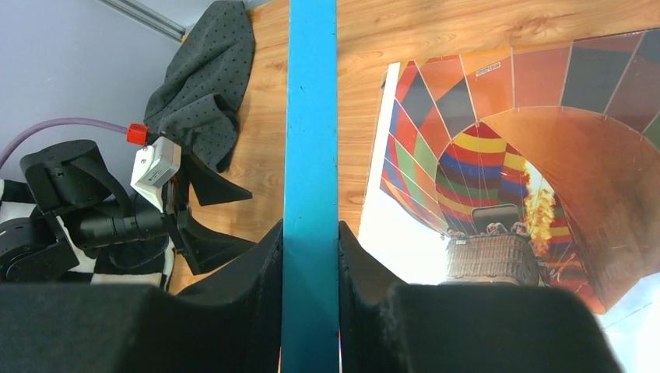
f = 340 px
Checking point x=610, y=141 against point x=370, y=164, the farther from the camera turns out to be point x=370, y=164.
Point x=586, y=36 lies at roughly 30.6 cm from the camera.
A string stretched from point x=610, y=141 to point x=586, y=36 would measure 10.4 cm.
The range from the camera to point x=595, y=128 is 28.9 cm.
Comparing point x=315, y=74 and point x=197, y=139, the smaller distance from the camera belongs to point x=315, y=74.
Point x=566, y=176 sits 29.5 cm from the camera.
